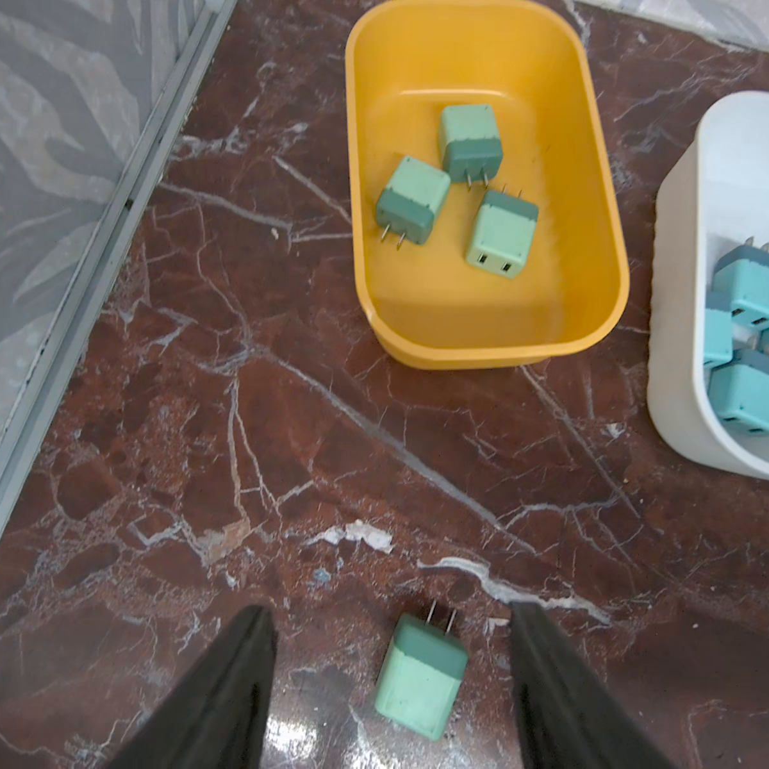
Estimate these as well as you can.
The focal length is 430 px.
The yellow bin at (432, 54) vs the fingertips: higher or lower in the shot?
higher

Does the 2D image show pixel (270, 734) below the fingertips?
yes

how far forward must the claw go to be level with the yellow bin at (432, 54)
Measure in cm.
roughly 33.5 centimetres

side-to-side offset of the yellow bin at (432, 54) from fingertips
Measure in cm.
3.3 centimetres to the right

